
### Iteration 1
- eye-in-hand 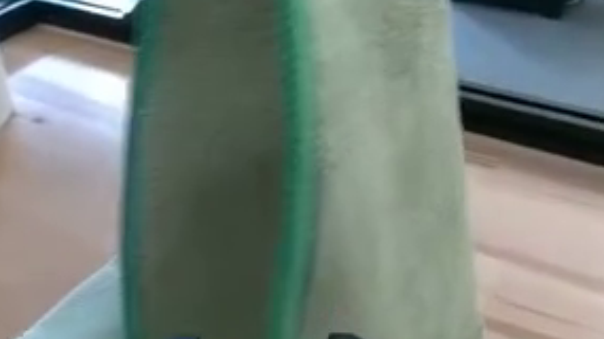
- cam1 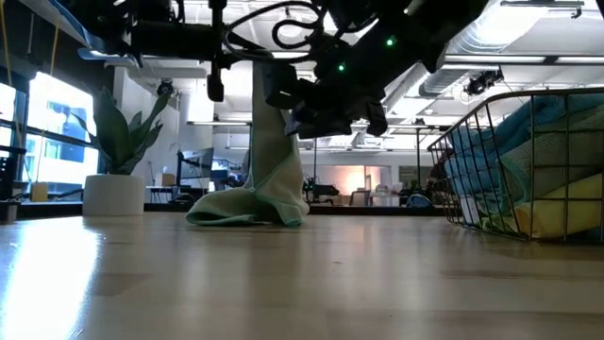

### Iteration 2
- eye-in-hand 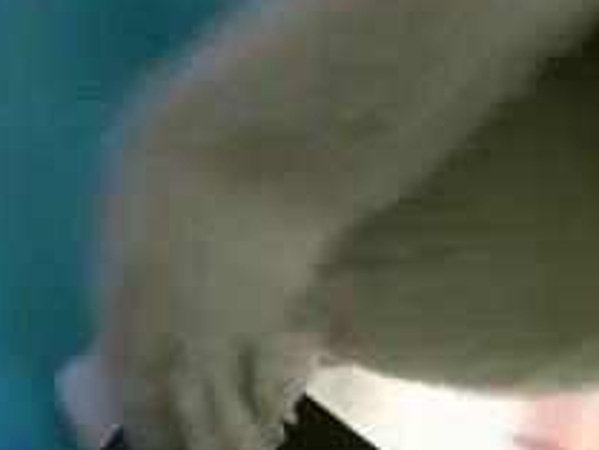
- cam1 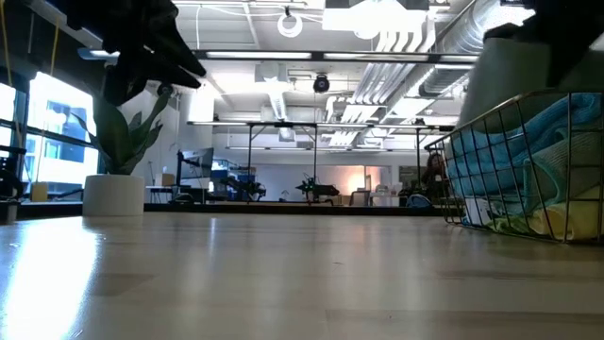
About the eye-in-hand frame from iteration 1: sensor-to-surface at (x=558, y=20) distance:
278.1cm
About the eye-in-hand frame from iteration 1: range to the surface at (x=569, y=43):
260.7cm
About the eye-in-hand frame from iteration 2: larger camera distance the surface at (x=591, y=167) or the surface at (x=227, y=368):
the surface at (x=591, y=167)
